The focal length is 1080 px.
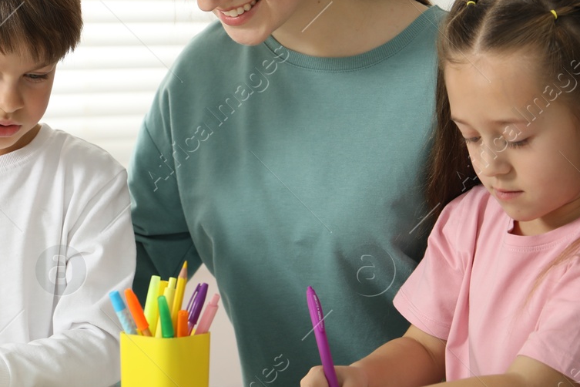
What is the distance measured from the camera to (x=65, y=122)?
266 cm

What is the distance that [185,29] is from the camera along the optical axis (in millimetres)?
2864

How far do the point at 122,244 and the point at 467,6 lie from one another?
485mm

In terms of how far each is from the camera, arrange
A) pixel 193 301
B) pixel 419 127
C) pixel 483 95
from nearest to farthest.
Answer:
pixel 193 301
pixel 483 95
pixel 419 127

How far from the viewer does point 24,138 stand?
133 cm

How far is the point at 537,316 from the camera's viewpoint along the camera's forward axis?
1122mm

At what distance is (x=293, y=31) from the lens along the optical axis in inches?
57.7

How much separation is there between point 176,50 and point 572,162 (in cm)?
183

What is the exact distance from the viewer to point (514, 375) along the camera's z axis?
1.03 m

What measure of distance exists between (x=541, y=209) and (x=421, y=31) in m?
0.38

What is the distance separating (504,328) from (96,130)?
1.73 meters

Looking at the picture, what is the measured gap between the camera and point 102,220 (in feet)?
4.21

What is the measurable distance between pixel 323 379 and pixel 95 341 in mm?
257

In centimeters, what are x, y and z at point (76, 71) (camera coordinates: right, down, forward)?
(-53, -31, 267)

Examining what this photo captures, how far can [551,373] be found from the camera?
1036 millimetres

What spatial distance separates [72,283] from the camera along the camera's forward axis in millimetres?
1259

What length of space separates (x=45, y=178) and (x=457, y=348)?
0.52 meters

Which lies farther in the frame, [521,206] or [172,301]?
[521,206]

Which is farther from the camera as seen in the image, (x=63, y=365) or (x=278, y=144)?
(x=278, y=144)

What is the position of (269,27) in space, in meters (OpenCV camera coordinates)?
(-0.03, -0.20, 1.32)

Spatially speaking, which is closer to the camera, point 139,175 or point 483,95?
point 483,95

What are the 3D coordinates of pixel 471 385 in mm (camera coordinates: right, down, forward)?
(161, 171, 997)

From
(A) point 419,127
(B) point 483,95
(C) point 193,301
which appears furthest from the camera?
(A) point 419,127
